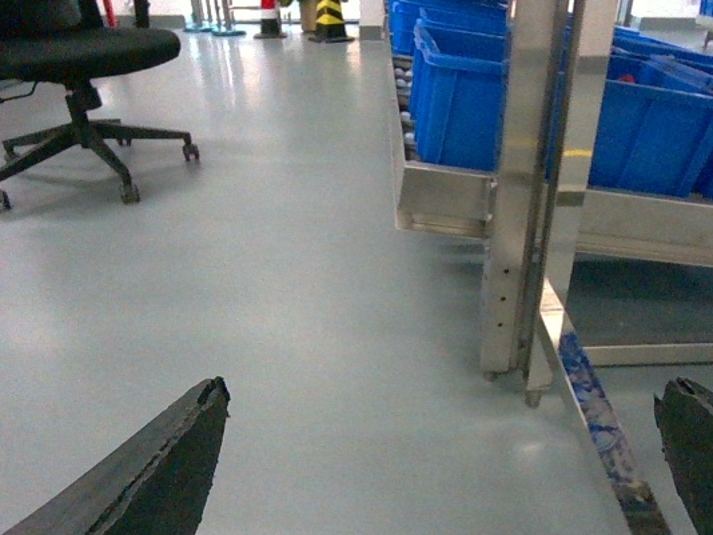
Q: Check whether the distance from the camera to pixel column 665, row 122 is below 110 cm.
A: yep
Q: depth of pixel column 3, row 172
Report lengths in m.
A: 1.632 m
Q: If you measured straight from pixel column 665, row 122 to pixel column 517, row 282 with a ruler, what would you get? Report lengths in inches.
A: 12.8 in
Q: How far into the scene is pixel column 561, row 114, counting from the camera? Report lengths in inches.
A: 24.8 in
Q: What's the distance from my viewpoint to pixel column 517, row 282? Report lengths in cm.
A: 79.0 cm
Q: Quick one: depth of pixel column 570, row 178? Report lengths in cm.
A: 64.7 cm
